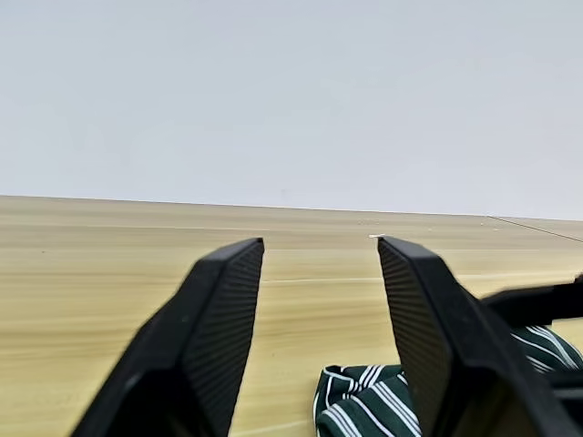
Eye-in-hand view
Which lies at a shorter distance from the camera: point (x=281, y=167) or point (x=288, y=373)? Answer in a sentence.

Of point (x=281, y=167) and point (x=288, y=373), the camera is closer to point (x=288, y=373).

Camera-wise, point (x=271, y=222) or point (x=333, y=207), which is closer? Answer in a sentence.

Comparing point (x=271, y=222) with point (x=333, y=207), the nearer to the camera is point (x=271, y=222).

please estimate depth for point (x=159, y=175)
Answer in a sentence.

The distance between the lens and point (x=159, y=175) is 58.6cm.

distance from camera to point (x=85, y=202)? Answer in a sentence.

The camera is separated from point (x=85, y=202) by 56.7cm.

